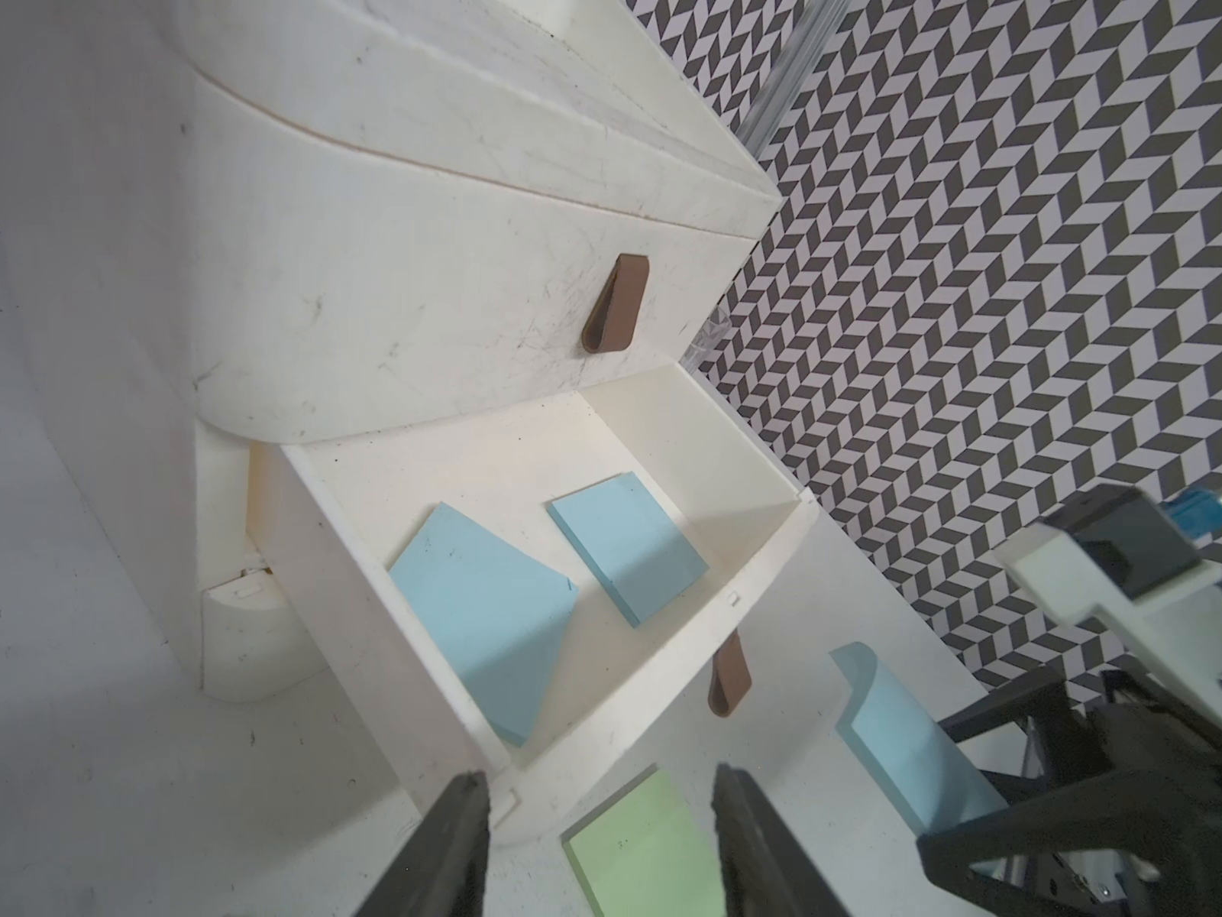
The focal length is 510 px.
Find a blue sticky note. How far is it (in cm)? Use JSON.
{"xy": [615, 523], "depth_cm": 28.5}
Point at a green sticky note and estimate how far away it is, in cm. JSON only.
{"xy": [640, 854], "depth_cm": 27.5}
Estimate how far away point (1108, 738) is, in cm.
17.7
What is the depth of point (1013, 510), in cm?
61.3
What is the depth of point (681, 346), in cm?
32.5
